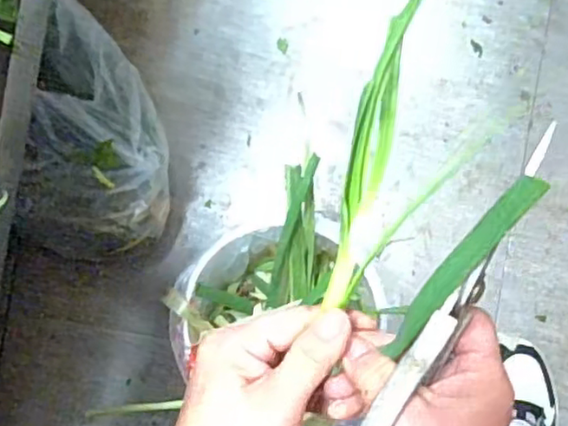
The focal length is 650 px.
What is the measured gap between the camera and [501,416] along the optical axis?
0.279m

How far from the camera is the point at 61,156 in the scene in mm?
731

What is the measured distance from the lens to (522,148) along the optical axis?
79.5cm

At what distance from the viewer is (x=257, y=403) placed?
0.291 metres

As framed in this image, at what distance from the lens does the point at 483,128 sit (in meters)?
0.796

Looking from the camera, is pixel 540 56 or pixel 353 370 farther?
pixel 540 56

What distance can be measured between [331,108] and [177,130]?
0.638ft

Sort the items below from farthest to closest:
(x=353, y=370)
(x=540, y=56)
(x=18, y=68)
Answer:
(x=540, y=56), (x=18, y=68), (x=353, y=370)

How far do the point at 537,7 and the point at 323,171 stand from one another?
32.7 cm

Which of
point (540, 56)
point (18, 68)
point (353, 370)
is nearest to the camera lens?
point (353, 370)

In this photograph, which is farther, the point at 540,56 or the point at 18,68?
the point at 540,56

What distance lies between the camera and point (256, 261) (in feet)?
2.358

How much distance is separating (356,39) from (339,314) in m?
0.579

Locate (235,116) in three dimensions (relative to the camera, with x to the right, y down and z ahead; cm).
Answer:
(-5.8, -11.5, 83.0)

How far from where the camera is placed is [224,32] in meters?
0.848

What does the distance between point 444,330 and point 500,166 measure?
55.0cm

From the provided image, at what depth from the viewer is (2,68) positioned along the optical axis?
0.651 metres

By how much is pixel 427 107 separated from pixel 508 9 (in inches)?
6.11

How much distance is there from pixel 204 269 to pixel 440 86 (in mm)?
388

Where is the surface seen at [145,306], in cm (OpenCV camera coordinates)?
(-17.3, 11.9, 81.5)

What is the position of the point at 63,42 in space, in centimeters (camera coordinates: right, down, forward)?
(-22.7, -17.3, 72.0)

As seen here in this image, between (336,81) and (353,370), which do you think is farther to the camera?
(336,81)

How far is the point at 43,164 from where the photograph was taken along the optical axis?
726mm
